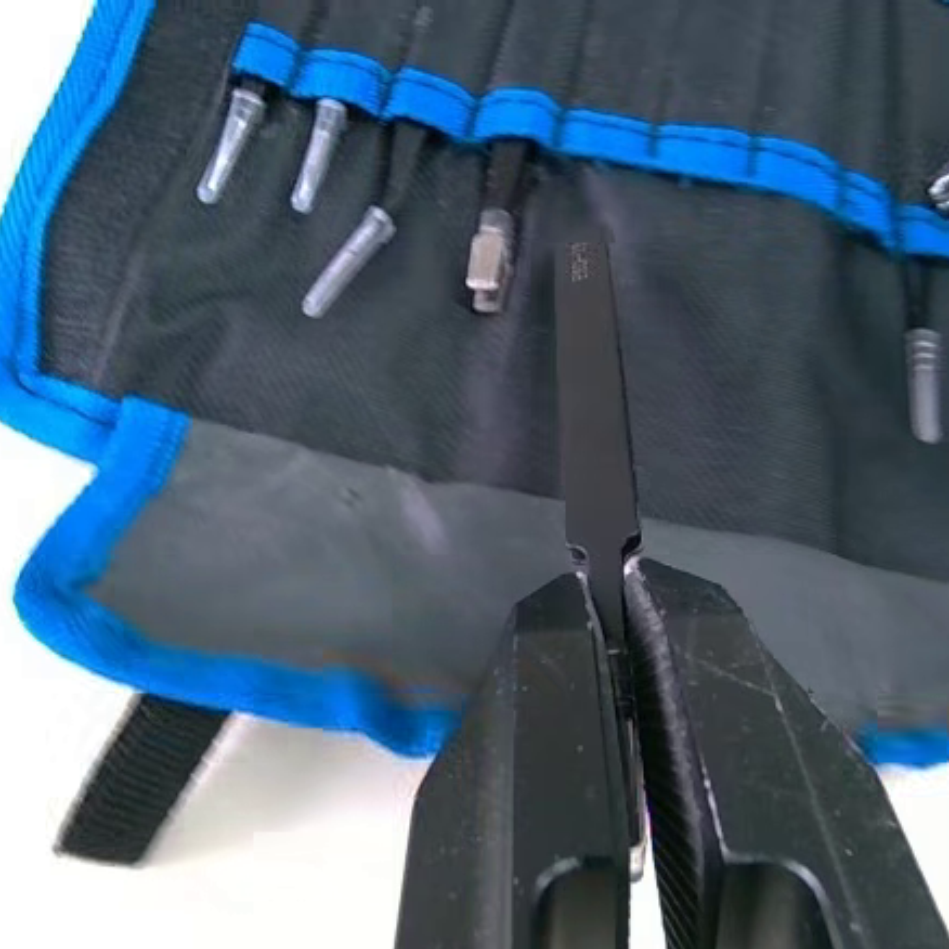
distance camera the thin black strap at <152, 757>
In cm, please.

11.7 cm.

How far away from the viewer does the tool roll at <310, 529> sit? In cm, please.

13.1 cm.

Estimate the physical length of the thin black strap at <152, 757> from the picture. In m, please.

0.024 m.

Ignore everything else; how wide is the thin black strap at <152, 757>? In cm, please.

1.2 cm.

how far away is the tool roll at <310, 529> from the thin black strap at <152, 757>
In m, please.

0.039 m.

